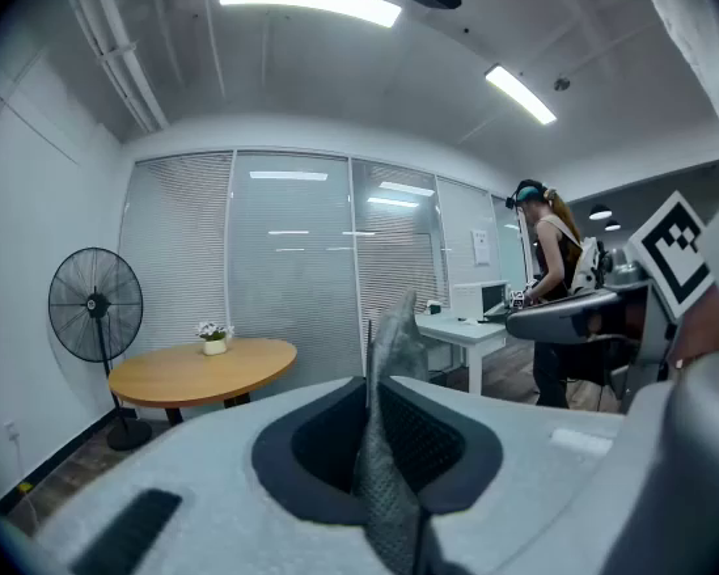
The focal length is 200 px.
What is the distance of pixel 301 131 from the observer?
1.616 metres

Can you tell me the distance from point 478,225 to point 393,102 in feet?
6.566

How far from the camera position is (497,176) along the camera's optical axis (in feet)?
8.568

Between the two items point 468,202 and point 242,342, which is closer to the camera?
point 242,342

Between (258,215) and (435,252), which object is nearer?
(258,215)

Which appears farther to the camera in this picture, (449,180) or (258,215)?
(449,180)

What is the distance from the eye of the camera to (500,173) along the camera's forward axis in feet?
8.740

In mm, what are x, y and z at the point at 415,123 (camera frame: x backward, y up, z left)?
(-2057, 2143, -712)

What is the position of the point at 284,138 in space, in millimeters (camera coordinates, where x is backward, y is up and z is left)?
(-1565, 1426, 735)

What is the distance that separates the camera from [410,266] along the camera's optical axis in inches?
77.74

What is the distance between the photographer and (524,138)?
2.339 meters

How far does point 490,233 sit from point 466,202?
1.987 ft

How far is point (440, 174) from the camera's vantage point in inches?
84.17

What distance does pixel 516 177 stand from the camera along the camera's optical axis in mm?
2862

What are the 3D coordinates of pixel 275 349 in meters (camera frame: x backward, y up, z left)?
(-1.079, -0.357, 0.486)

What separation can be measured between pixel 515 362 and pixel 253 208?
3.258m

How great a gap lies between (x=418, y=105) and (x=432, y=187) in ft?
4.153

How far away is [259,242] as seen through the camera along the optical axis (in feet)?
4.952

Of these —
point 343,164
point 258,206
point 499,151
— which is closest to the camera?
point 258,206

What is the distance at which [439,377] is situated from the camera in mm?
1512

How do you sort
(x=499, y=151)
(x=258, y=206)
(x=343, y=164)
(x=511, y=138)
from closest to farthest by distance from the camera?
1. (x=258, y=206)
2. (x=343, y=164)
3. (x=511, y=138)
4. (x=499, y=151)

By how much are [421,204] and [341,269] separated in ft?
3.909

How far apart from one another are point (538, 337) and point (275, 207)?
181.6cm
